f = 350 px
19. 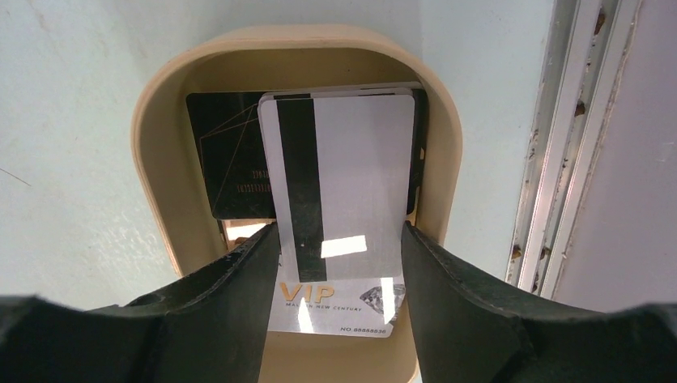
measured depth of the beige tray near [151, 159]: 11.0 cm
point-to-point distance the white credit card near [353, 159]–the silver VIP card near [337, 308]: 8.6 cm
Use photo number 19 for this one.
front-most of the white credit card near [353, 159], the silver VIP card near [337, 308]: the white credit card
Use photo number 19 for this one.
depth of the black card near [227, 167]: 13.6 cm
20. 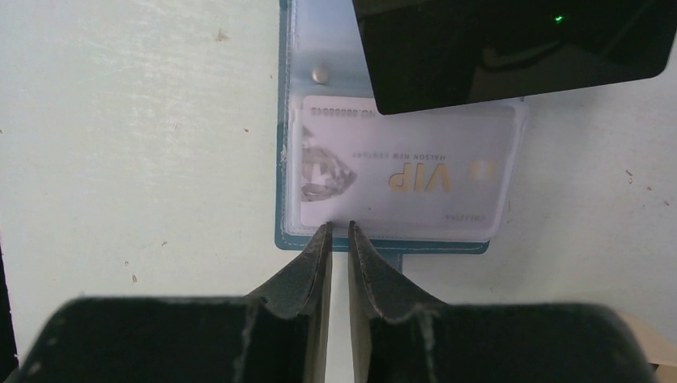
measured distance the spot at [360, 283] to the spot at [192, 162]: 9.9 cm
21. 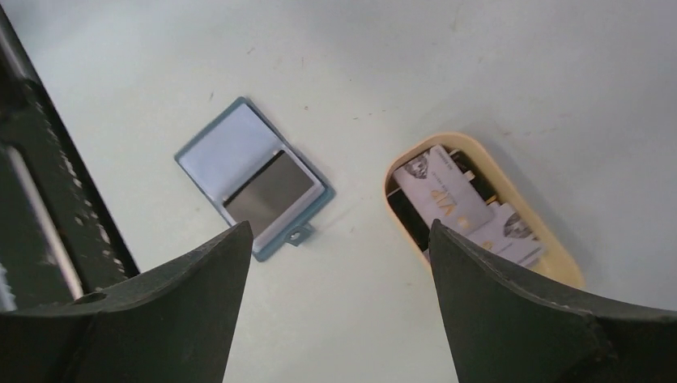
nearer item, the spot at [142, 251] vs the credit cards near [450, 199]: the credit cards near [450, 199]
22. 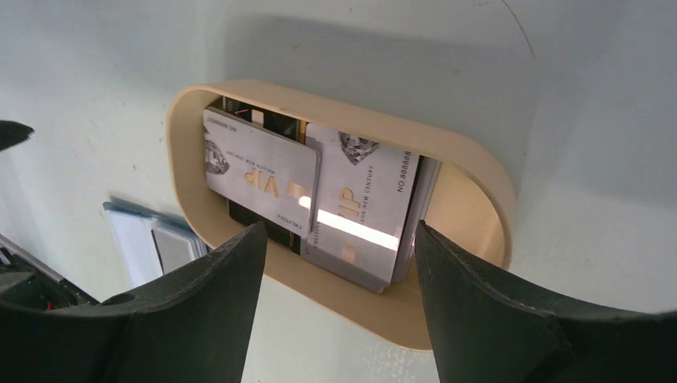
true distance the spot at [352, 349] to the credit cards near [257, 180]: 14.4 cm
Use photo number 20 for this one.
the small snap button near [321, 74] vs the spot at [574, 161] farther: the spot at [574, 161]
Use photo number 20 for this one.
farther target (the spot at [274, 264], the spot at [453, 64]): the spot at [274, 264]
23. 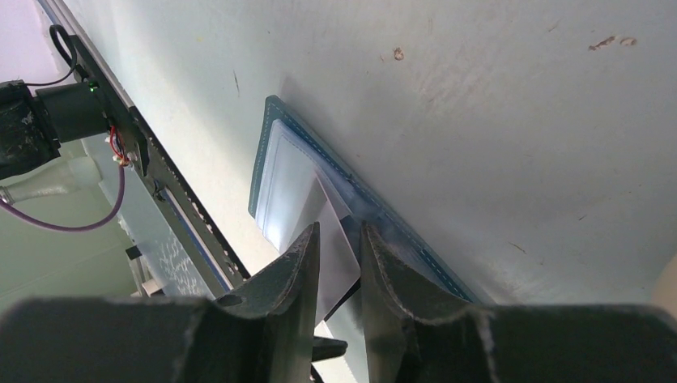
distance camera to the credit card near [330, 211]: 15.4 cm
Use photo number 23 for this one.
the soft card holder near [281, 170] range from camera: 18.1 cm
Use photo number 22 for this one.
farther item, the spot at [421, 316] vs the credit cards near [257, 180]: the credit cards near [257, 180]
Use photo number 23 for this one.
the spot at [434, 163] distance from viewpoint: 12.2 cm
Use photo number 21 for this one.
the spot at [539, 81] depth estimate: 35.8 cm
